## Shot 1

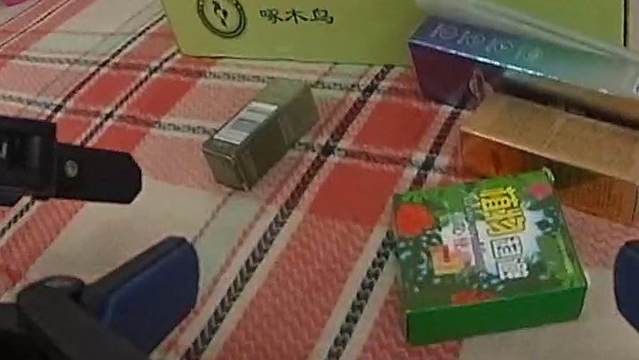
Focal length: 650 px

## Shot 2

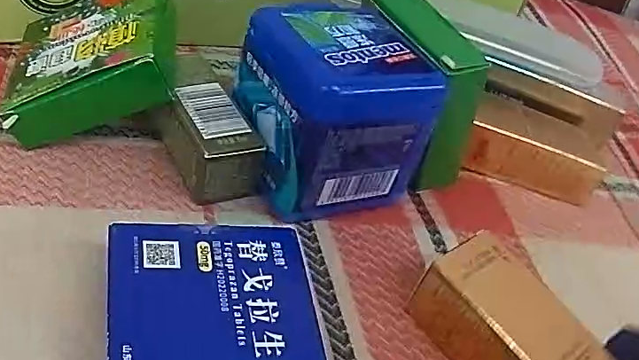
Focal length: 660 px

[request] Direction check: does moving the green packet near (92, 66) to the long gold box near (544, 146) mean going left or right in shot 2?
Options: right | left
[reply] right
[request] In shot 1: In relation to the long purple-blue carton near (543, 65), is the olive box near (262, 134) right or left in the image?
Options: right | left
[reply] left
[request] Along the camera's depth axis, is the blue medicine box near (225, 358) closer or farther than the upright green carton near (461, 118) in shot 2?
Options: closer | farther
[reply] closer
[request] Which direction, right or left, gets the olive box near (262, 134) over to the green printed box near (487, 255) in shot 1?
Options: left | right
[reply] right
